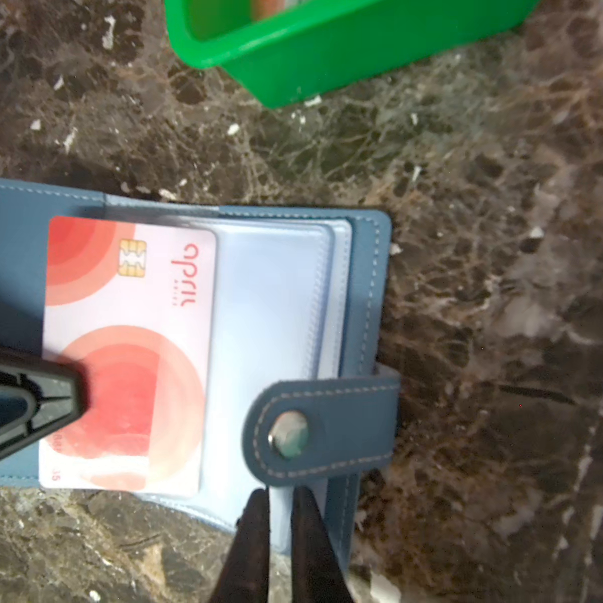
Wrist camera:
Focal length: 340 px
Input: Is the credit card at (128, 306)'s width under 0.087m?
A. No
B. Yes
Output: B.
